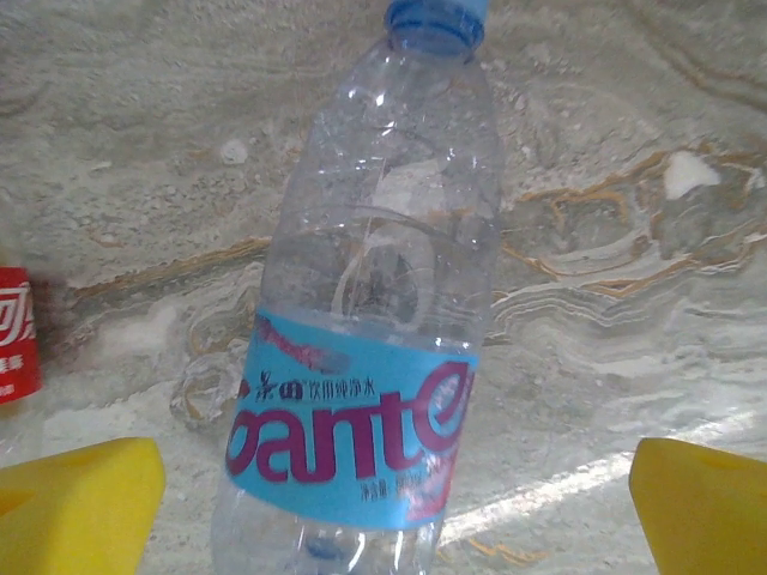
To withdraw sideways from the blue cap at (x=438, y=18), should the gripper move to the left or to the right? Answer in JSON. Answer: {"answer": "left"}
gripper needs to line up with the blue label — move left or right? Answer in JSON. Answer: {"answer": "left"}
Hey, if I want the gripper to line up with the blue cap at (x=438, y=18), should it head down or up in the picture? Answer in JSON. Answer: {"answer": "up"}
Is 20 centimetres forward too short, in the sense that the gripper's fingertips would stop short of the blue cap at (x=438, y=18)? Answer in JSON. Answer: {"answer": false}
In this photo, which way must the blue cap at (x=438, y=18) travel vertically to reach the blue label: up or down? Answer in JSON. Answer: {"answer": "down"}
